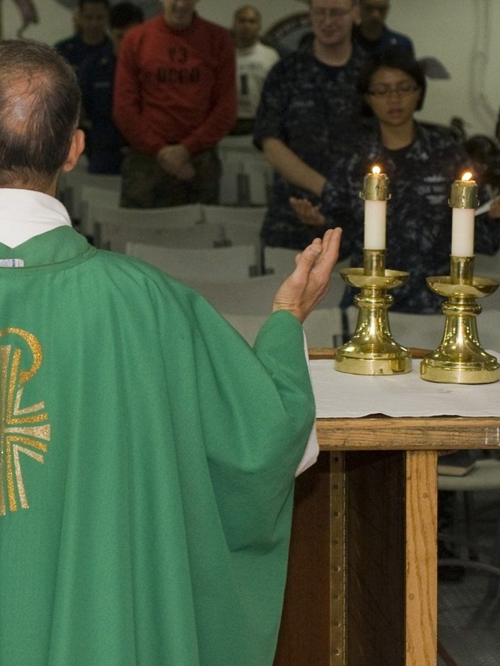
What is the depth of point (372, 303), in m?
6.49
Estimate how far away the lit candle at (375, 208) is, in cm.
643.7
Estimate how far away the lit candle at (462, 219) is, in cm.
634.0
